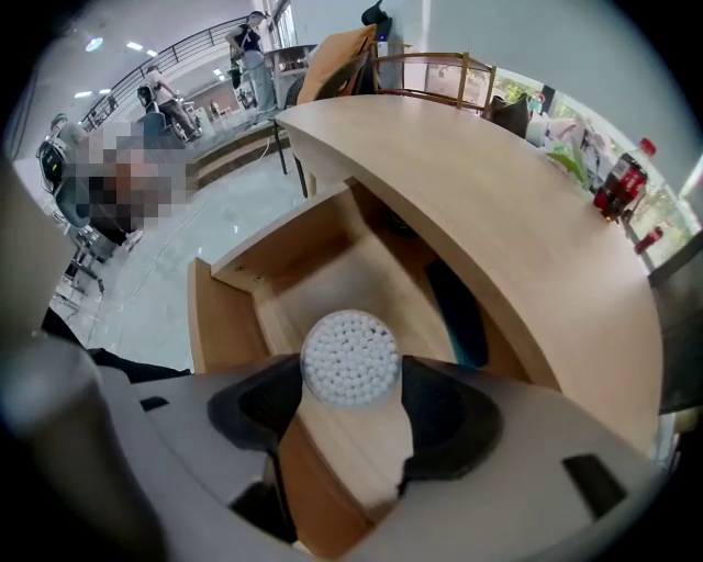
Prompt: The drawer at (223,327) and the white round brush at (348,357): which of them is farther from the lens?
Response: The drawer

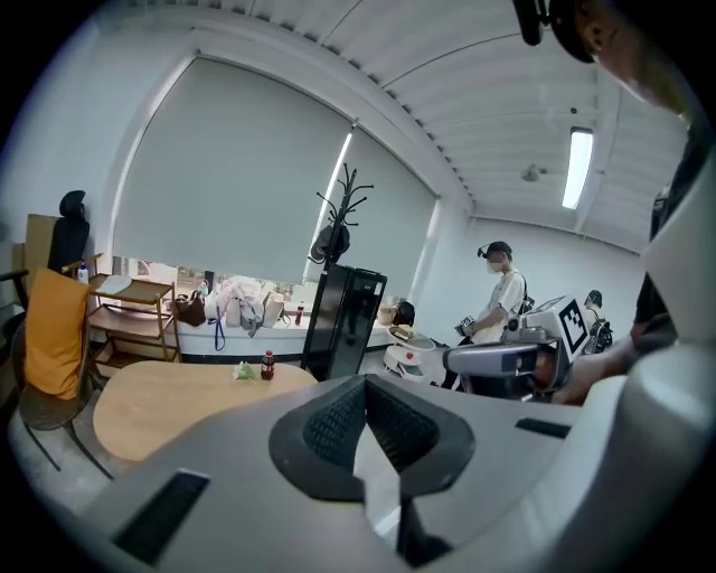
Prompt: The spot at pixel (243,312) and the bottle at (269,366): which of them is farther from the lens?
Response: The spot at pixel (243,312)

